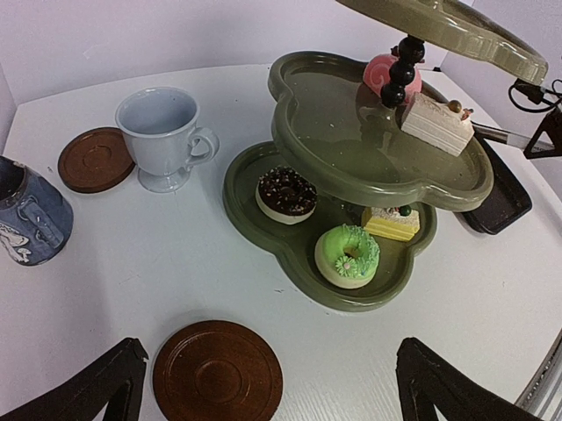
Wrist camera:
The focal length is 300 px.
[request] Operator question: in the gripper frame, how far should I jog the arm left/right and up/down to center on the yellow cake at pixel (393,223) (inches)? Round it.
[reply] 5 inches right; 3 inches down.
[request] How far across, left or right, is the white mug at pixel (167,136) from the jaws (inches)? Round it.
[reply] 4 inches left.
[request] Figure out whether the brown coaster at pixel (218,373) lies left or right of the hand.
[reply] Left.
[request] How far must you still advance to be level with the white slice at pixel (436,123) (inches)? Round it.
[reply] About 7 inches.
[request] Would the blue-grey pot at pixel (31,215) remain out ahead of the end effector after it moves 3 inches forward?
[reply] Yep.
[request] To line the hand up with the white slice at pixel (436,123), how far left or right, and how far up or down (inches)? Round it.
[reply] 6 inches right; 2 inches up.
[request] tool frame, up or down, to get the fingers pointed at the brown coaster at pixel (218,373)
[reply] Down.
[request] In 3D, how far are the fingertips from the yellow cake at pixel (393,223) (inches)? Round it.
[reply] About 11 inches.
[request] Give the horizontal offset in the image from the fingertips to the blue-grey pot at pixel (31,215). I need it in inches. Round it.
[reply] 8 inches left.
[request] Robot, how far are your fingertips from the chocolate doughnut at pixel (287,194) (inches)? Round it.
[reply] About 9 inches.
